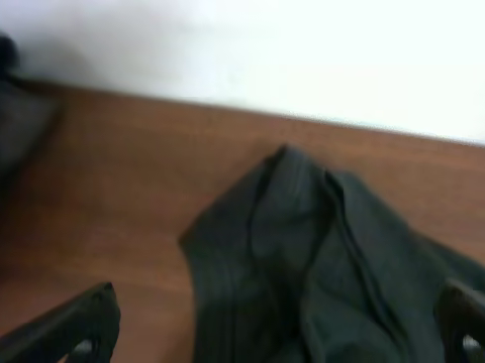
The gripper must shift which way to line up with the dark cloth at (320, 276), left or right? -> Right
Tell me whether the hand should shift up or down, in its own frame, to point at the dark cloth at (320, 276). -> Down
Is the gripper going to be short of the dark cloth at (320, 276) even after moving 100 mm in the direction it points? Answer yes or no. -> No
